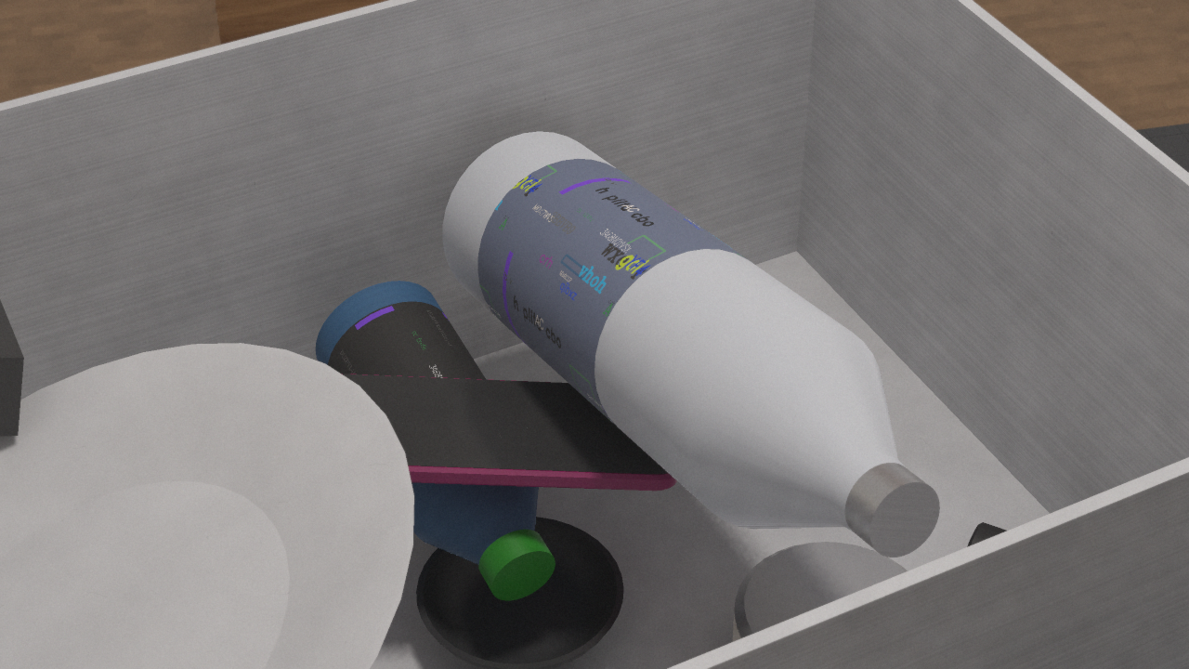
Prompt: Do you think the bottle @ (685, 345) or the bowl @ (530, 619) is closer to the camera?
Response: The bottle.

Prompt: Say which is nearer to the lens: point (620, 209) or point (0, 92).
Response: Point (620, 209).

Prompt: Please estimate how far the bottle @ (685, 345) lies from the phone @ (509, 435). [inches]
Response: About 4.7 inches.

Prompt: What's the depth of the phone @ (509, 435) in this frame? [inches]
Response: About 35.2 inches.

Prompt: How far does point (935, 465) lie from the point of view of this shot? [inches]
Response: About 40.1 inches.

